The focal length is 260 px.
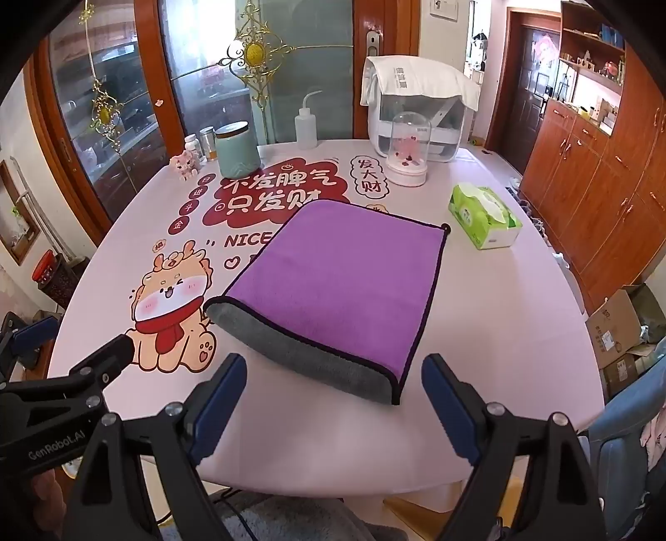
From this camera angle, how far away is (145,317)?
35.7cm

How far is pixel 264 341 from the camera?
1.045ft

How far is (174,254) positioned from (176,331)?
18.4cm

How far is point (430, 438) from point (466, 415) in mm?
235

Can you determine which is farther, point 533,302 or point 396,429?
point 533,302

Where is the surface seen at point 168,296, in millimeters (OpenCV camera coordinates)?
(-291, 17, 383)

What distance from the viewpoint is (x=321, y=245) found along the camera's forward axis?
0.432m

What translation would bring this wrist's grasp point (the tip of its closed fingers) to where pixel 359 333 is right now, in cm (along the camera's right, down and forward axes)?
(3.4, 2.6, 20.4)

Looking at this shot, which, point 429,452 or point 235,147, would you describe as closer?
point 429,452

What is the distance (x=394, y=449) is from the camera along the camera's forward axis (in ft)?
0.807

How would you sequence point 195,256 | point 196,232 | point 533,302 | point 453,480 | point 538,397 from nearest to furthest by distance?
point 453,480
point 538,397
point 533,302
point 195,256
point 196,232

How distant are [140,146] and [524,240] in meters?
2.234

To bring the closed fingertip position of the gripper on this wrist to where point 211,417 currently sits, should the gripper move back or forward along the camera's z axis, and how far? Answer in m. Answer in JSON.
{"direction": "back", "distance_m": 0.053}

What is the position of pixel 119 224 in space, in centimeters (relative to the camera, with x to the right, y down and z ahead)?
(-63.5, -18.5, 54.1)

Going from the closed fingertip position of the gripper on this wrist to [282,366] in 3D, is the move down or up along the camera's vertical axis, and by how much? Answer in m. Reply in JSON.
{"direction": "down", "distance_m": 0.066}

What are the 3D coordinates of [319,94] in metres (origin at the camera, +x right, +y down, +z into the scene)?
(-0.044, -0.614, 0.647)

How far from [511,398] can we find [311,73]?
0.933 meters

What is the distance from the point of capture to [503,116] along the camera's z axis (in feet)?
6.859

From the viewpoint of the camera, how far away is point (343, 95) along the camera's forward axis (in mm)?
648

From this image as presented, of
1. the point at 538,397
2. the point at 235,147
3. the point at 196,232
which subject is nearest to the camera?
the point at 538,397

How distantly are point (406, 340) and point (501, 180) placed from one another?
265.8 centimetres

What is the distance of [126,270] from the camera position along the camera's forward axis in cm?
42.7

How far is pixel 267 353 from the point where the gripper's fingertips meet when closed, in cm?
20.8

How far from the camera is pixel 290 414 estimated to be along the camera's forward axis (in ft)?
0.906

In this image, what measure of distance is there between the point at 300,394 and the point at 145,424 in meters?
0.245

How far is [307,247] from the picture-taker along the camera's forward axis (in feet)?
1.412

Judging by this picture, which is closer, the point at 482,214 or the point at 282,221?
the point at 482,214
